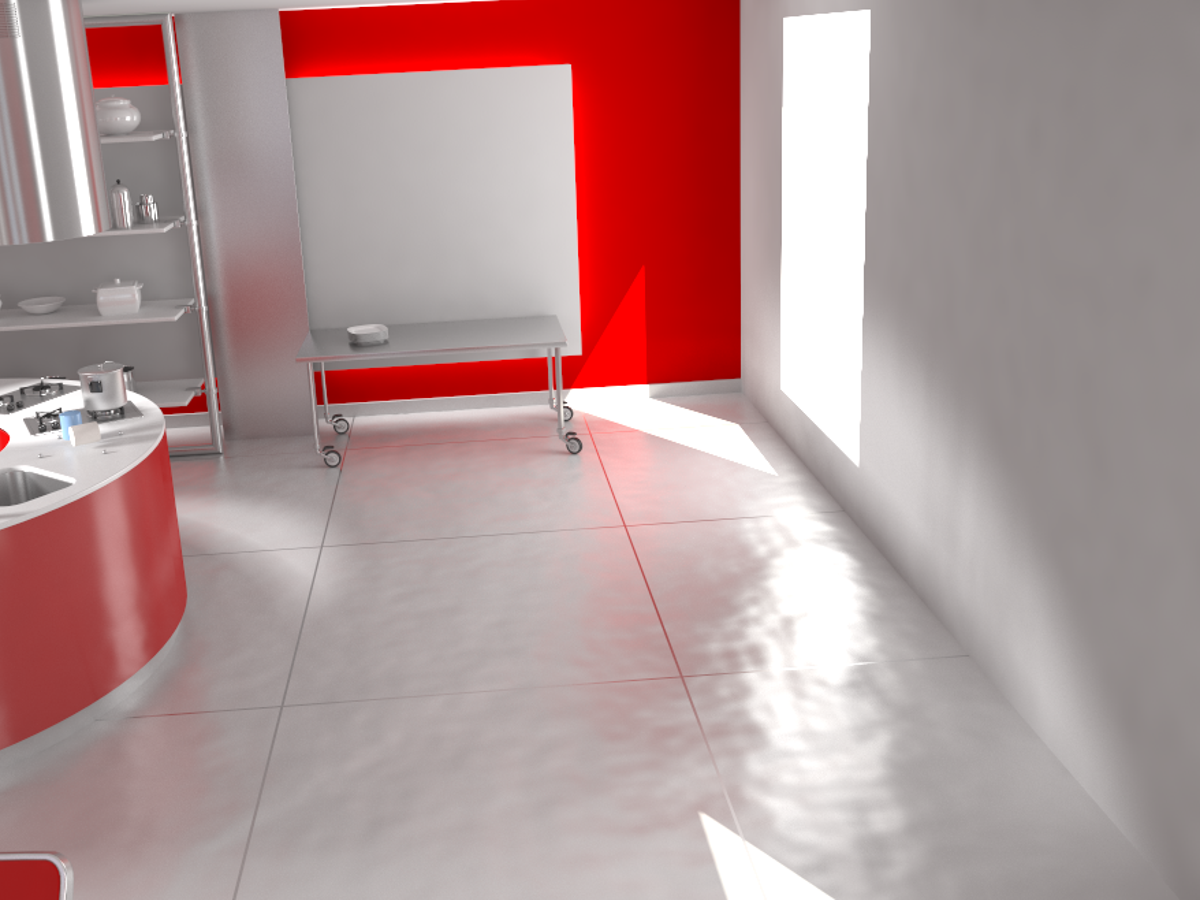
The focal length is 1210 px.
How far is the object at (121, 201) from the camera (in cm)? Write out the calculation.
Endpoints: (118, 179), (123, 229)
True size ~ 28.9 cm
Size in pixels = sqrt((123 - 118)**2 + (229 - 179)**2) = 50 px
Distance = focal length * true size / size in pixels = 1210 * 28.9 / 50 = 699.4 cm
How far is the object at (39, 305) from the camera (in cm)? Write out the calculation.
Endpoints: (18, 307), (64, 303)
True size ~ 27.3 cm
Size in pixels = sqrt((64 - 18)**2 + (307 - 303)**2) = 46 px
Distance = focal length * true size / size in pixels = 1210 * 27.3 / 46 = 718.1 cm
